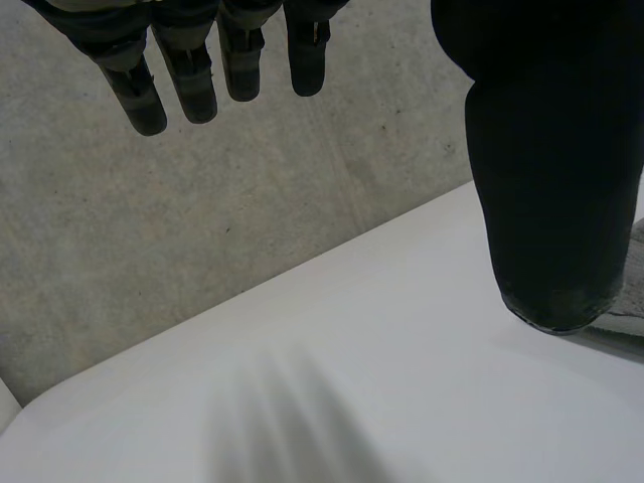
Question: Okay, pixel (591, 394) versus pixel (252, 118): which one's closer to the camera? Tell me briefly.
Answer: Pixel (591, 394), I think.

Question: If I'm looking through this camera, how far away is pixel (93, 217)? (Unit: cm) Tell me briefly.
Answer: Roughly 54.8 cm from the viewpoint.

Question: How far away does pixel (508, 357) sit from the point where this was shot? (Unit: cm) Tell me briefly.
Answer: Roughly 25.9 cm from the viewpoint.

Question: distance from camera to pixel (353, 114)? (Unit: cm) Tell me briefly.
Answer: It's 65.5 cm away.

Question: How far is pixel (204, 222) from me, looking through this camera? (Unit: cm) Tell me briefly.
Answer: The depth is 59.9 cm.

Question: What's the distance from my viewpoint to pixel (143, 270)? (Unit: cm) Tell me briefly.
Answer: That's 57.8 cm.

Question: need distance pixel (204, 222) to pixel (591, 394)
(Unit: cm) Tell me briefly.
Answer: My estimate is 51.9 cm.

